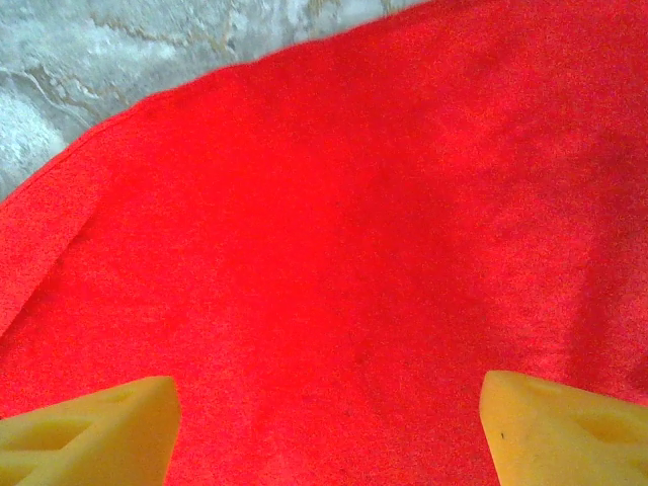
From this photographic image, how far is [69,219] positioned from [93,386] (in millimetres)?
107

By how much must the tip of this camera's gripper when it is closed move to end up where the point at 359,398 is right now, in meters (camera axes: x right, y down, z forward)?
(0.014, 0.033, 0.081)

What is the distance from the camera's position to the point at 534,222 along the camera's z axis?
0.423 ft

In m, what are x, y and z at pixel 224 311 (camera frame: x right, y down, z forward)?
(-0.049, 0.033, 0.192)

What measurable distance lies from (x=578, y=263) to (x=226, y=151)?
5.45 inches

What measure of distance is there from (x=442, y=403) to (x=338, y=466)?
0.067m

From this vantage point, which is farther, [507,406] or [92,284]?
[92,284]

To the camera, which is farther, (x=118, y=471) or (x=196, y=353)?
(x=196, y=353)

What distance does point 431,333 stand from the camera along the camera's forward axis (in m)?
0.154

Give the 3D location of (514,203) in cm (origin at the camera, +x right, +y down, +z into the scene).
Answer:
(6.3, -1.3, 13.0)

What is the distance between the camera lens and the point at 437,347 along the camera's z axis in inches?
6.08

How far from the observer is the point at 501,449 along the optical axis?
3.34 inches

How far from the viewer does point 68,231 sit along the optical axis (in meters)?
0.224

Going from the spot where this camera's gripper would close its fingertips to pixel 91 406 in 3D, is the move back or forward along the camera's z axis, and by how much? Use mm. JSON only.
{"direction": "back", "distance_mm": 19}

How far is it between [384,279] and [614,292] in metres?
0.076

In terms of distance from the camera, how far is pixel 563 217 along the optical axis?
12.5 centimetres

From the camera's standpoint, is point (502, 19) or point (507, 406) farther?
point (502, 19)

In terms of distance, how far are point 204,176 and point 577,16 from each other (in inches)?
5.75

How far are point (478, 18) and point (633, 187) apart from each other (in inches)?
2.71

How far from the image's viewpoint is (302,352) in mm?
180

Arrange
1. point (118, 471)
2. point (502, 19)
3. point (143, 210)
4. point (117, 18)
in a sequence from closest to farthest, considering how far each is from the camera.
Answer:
point (118, 471), point (502, 19), point (117, 18), point (143, 210)

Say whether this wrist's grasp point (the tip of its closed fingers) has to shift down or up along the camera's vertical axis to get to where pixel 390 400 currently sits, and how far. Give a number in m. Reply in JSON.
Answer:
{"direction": "down", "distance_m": 0.032}

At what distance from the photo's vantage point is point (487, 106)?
12.5 cm

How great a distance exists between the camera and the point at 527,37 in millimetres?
117

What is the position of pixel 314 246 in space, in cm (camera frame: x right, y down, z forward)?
(-0.5, 0.1, 16.4)

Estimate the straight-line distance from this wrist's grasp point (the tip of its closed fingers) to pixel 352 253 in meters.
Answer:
0.073

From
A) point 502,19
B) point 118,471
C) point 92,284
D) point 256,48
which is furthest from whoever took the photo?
point 92,284
